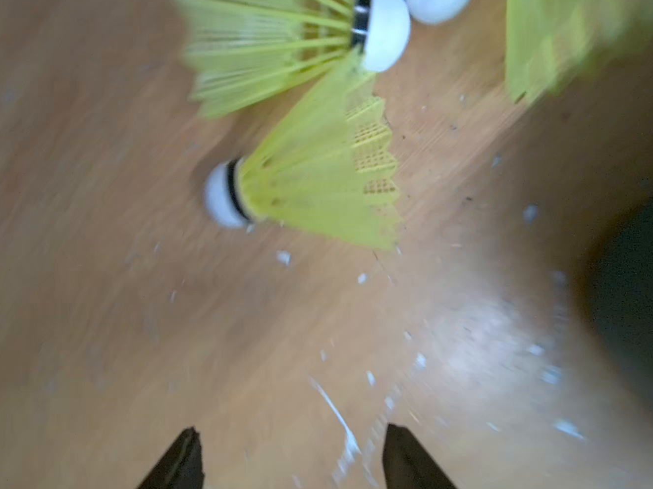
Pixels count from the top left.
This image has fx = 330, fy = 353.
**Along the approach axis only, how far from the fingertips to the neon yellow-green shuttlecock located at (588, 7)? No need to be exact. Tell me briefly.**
Looks like 0.09 meters.

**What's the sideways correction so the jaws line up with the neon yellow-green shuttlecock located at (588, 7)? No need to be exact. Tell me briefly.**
Something like 0.11 meters right.

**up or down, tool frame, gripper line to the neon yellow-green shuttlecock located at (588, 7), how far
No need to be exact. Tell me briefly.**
Move 0.11 meters up.

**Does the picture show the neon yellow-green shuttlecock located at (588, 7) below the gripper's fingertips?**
No.

